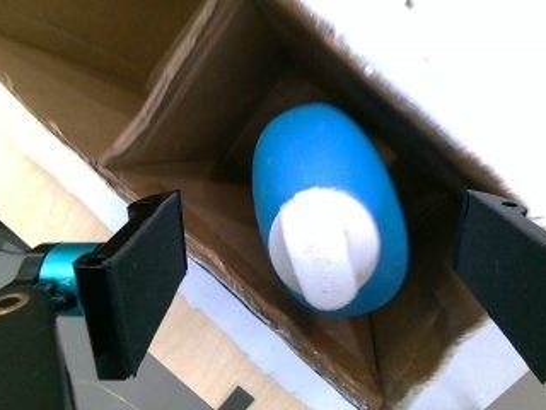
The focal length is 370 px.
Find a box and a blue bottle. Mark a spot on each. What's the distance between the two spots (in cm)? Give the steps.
Box: pixel (188, 106), depth ≈ 17.7 cm
Blue bottle: pixel (331, 226), depth ≈ 9.8 cm
Difference across the image ≈ 7.9 cm
Depth difference = 17.7 - 9.8 = 7.9 cm
Total distance = √(difference across the image² + depth difference²) = √(7.9² + 7.9²) = 11.2 cm
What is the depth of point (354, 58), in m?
0.13
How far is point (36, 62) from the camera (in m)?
0.19
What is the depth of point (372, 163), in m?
0.13
